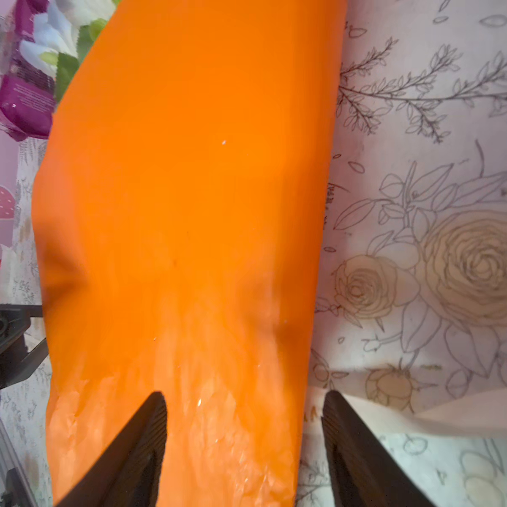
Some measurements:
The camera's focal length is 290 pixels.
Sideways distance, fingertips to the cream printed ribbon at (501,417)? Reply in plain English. For the cream printed ribbon at (501,417): 0.087 m to the right.
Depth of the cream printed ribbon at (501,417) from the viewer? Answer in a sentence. It's roughly 0.095 m from the lens.
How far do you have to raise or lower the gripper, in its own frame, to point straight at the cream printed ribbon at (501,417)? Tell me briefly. Around 0.003 m down, I think.
